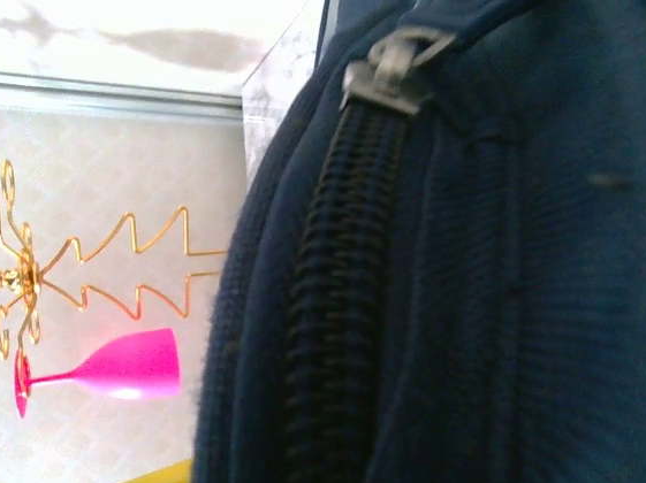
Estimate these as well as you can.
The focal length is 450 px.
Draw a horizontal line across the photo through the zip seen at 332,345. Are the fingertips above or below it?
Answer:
below
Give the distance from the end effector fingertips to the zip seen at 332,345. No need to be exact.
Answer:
about 0.03 m
